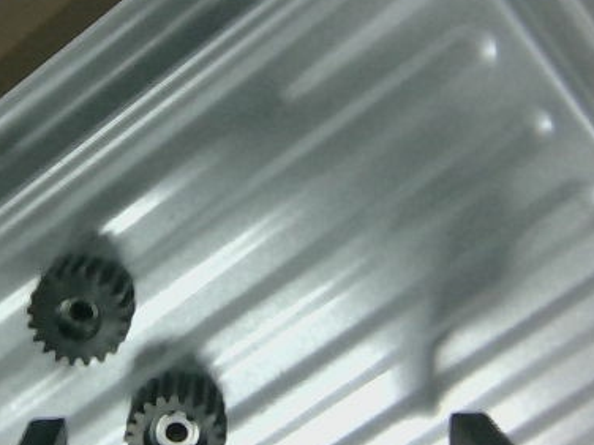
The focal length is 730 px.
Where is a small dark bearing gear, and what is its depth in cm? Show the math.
Pixel: (174, 437)
Edge pixels: (128, 421), (225, 434)
Span in pixels = sqrt((225 - 128)^2 + (434 - 421)^2) = 98 px
Real span: about 2.1 cm
Distance = focal length * real span / span in pixels = 730 * 2.1 / 98 = 15.6 cm
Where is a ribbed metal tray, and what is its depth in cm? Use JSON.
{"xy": [381, 145], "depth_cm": 15.4}
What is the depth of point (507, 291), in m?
0.157
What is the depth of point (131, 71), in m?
0.152
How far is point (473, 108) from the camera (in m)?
0.152
